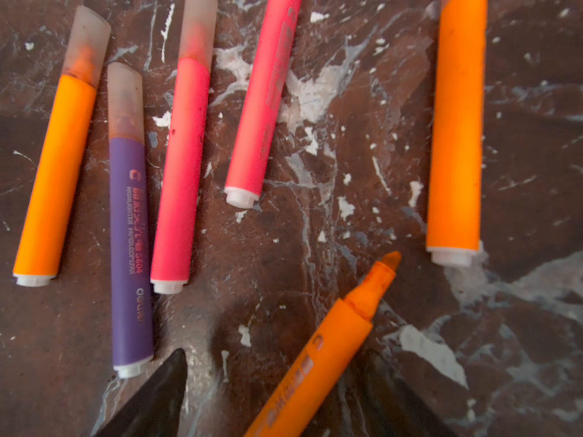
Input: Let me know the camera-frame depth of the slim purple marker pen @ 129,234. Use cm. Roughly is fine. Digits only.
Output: 10
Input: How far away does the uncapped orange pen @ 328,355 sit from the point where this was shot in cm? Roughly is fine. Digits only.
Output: 9
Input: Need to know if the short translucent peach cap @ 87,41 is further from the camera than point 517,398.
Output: yes
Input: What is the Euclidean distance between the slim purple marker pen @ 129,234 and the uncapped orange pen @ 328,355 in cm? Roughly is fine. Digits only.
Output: 9
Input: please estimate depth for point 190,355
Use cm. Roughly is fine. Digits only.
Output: 11
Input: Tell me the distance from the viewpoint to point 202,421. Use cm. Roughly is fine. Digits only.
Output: 10
